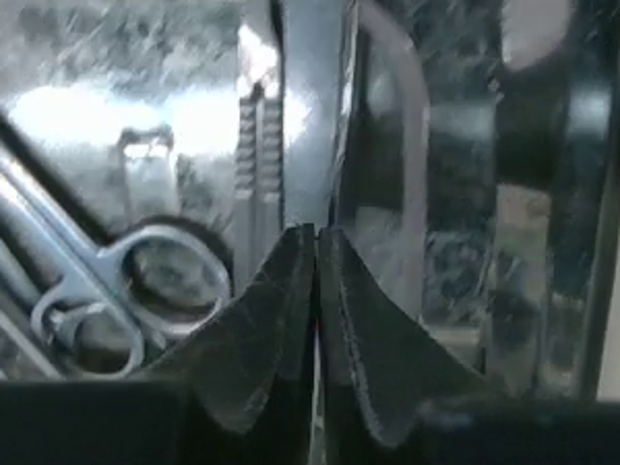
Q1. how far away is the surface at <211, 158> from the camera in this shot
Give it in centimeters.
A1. 16.5 centimeters

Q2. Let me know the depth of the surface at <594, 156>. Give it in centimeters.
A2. 14.7 centimeters

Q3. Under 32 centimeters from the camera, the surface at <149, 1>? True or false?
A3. True

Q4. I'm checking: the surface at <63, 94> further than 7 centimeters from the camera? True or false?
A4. True

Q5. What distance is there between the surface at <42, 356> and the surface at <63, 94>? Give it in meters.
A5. 0.070 meters

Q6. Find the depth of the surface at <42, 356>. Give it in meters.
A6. 0.202 meters

